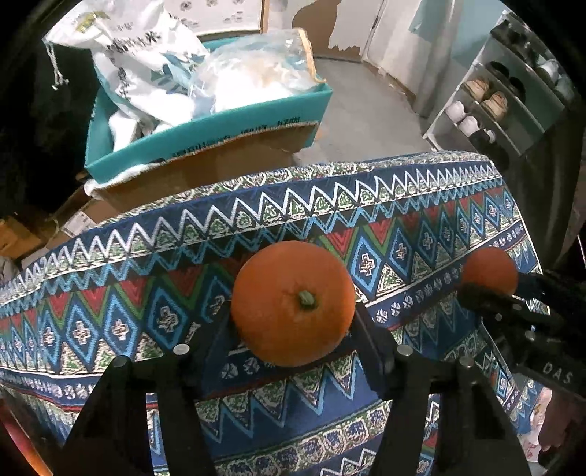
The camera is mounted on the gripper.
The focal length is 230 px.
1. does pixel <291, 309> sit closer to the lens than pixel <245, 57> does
yes
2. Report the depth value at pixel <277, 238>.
approximately 14.5 cm
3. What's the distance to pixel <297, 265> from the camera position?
approximately 9.4 cm
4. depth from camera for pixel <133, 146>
approximately 18.5 cm
